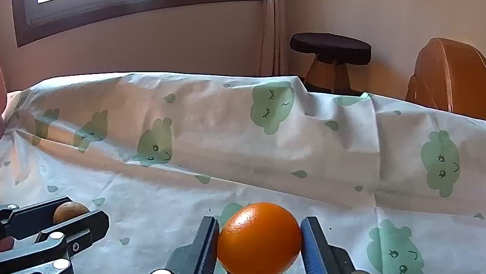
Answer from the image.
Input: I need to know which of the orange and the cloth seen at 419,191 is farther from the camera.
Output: The cloth is further away.
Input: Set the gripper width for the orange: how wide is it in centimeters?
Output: About 3.6 centimeters, judging by the image.
